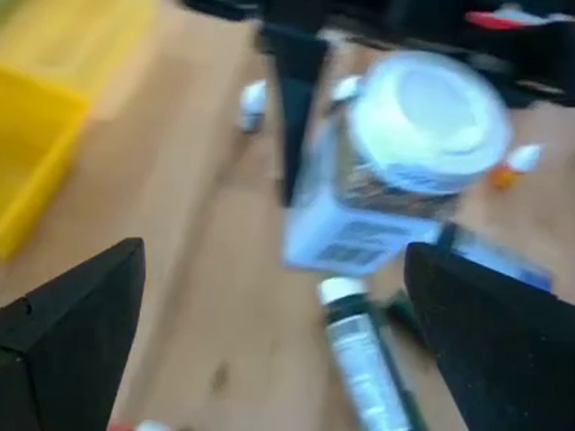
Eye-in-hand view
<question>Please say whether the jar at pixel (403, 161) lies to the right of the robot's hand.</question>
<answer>Yes.</answer>
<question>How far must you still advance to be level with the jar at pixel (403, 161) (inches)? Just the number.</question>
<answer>1.0</answer>
